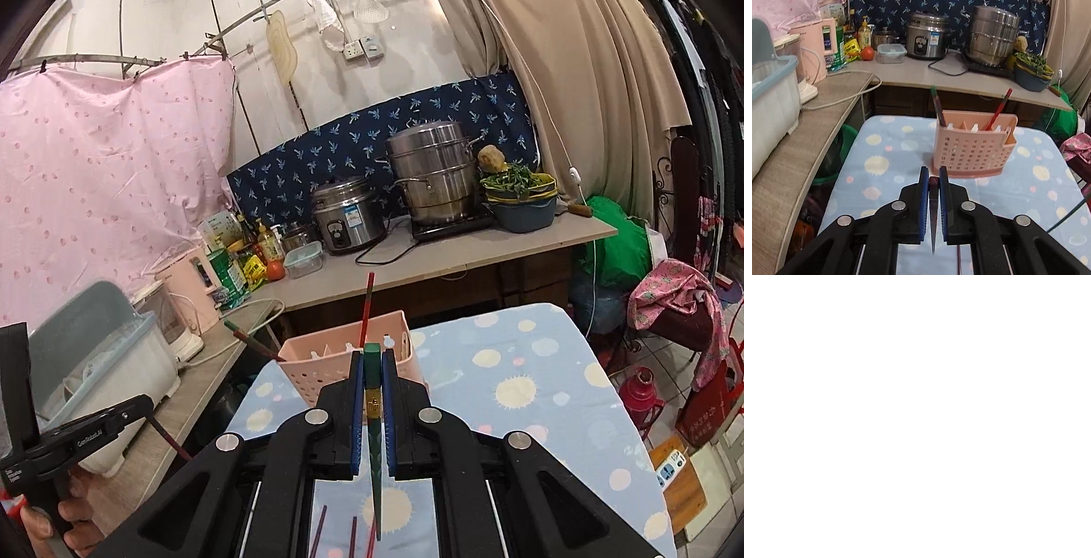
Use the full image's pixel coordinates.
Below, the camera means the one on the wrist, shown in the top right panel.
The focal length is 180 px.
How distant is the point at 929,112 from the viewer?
3.072ft

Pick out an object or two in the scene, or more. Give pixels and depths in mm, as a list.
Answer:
- slim dark red chopstick (933, 212): 120 mm
- table (881, 166): 424 mm
- pink utensil basket (972, 153): 360 mm

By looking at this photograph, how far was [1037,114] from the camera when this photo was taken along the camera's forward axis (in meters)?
0.90

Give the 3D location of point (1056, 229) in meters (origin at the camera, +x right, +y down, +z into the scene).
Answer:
(0.311, 0.228, 0.285)

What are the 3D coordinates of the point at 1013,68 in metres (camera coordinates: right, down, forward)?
(0.517, -0.384, 0.850)

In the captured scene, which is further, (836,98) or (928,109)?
(928,109)

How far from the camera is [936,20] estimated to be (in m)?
0.79

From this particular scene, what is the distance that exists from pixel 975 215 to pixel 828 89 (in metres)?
0.64

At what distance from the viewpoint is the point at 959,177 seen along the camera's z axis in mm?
411

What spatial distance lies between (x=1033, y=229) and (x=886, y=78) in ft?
2.43

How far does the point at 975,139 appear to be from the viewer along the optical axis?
333 mm

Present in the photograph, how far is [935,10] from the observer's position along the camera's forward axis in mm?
941

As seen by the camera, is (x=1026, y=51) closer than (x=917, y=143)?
No

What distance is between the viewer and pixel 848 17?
96.2 centimetres

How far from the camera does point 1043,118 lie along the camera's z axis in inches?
37.20

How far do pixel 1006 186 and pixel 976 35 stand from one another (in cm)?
75.0

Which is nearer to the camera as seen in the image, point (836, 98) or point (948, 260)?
point (948, 260)

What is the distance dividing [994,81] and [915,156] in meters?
0.63
